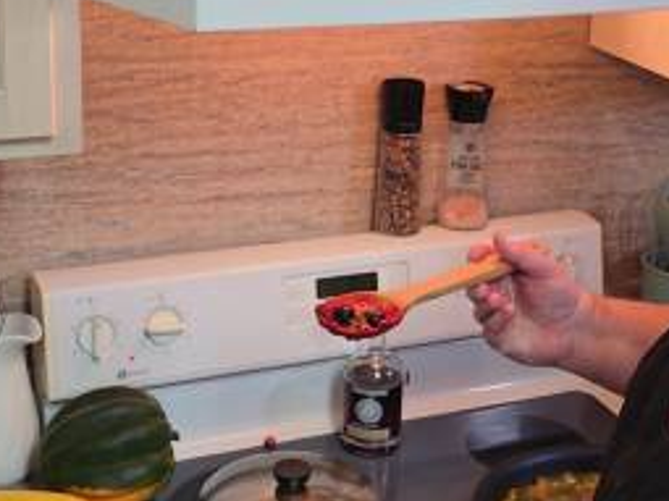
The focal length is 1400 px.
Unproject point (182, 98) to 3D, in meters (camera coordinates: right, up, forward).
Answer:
(-0.19, 0.19, 1.74)

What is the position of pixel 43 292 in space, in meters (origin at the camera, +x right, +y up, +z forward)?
(-0.35, -0.05, 1.68)

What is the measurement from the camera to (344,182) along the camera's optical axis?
1.87 metres

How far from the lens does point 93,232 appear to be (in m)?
1.76

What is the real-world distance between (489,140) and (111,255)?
0.55 meters

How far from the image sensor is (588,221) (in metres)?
1.98

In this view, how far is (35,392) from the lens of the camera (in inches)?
68.9

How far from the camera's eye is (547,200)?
6.63ft

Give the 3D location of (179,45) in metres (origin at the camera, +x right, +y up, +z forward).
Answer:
(-0.19, 0.25, 1.71)

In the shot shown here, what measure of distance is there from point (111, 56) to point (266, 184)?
0.27 meters

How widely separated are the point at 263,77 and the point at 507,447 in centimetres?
58

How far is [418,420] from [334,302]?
1.35ft

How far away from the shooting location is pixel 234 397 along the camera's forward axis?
1.83 m

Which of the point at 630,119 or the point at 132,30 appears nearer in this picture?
the point at 132,30

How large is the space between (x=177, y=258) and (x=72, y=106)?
18.9 inches

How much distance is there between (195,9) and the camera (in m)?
1.11

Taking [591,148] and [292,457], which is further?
[591,148]

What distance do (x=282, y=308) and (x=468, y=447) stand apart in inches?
12.3

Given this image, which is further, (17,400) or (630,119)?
(630,119)

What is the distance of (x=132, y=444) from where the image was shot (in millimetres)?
1645

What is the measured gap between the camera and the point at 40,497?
1.60m
